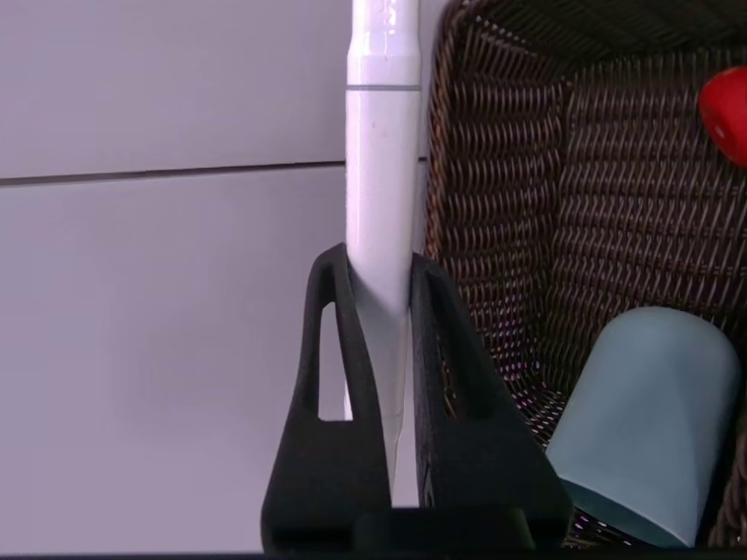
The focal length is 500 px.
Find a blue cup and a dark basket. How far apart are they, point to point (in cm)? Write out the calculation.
Blue cup: at (649, 420), depth ≈ 23.1 cm
Dark basket: at (492, 155), depth ≈ 31.5 cm
Offset in the image plane ≈ 15.2 cm
Depth offset = 31.5 − 23.1 = 8.4 cm
Straight-line distance = √(offset in the image plane² + depth offset²) = √(15.2² + 8.4²) = 17.4 cm
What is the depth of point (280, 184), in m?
0.277
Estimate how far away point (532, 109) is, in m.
0.321
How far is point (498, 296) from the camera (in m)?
0.349
